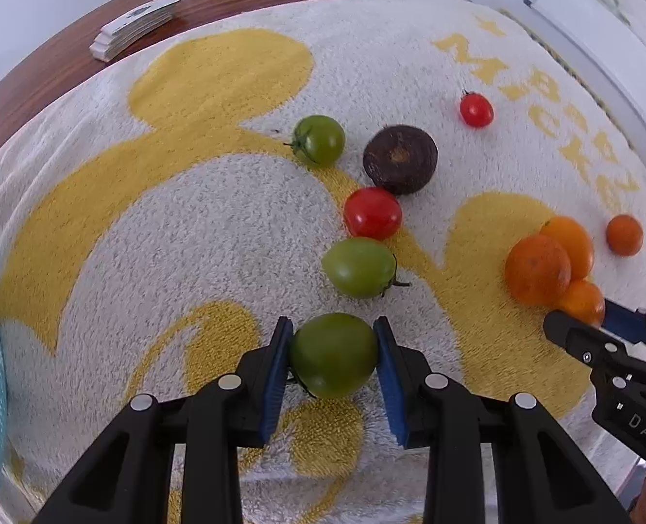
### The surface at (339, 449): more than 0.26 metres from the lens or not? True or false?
false

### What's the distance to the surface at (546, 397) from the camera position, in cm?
12.6 centimetres

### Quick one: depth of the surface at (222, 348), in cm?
12.9 centimetres

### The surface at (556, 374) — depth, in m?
0.131 metres

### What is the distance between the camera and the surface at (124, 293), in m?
0.134 metres

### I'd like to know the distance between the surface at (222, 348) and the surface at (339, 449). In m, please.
0.070 metres

